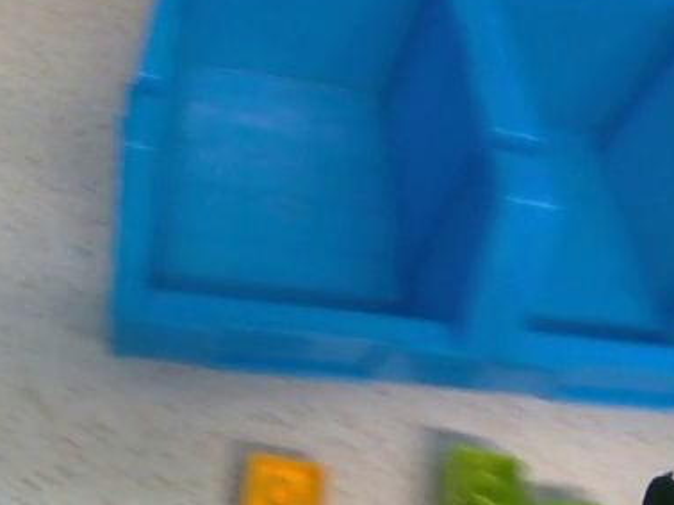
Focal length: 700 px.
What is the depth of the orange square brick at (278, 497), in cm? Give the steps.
Physical size ≈ 3.4 cm
Edge pixels: (242, 493), (324, 504)
Size in pixels = sqrt((324 - 242)^2 + (504 - 493)^2) = 83 px
Depth = focal length * physical size / size in pixels = 700 * 3.4 / 83 = 28.7 cm
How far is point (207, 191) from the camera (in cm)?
37.7
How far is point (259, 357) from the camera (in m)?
0.290
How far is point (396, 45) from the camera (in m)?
0.425
